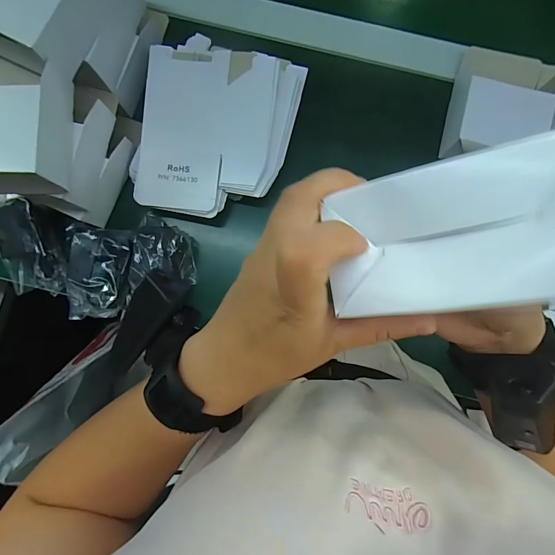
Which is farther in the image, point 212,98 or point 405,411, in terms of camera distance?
point 212,98

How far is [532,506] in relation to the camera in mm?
149

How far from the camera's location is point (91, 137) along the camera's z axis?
0.39m

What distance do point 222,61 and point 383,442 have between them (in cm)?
43.9

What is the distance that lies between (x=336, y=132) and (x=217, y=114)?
156mm

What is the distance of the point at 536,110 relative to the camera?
0.42 m

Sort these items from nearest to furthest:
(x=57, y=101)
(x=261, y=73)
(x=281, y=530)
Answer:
1. (x=281, y=530)
2. (x=57, y=101)
3. (x=261, y=73)

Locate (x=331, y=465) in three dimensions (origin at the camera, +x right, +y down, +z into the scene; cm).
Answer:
(2.6, 9.0, 17.2)

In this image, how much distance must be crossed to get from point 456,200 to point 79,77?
1.321 feet

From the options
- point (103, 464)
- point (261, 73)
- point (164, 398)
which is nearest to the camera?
point (164, 398)

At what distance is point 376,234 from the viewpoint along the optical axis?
0.16 metres

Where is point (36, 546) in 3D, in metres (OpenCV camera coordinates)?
(-0.147, 0.164, 0.219)

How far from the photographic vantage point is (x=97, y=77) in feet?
1.28

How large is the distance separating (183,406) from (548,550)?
6.82 inches

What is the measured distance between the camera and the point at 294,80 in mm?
436

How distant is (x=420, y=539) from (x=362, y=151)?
1.425 ft

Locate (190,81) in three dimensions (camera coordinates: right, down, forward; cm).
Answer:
(-10.5, -23.5, 43.0)

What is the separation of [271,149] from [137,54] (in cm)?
20.5

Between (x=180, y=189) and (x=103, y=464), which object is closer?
(x=103, y=464)

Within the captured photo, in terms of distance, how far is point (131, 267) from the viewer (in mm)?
441

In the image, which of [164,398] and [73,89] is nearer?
[164,398]

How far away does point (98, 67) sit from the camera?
0.39 meters

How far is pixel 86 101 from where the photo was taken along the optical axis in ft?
1.28
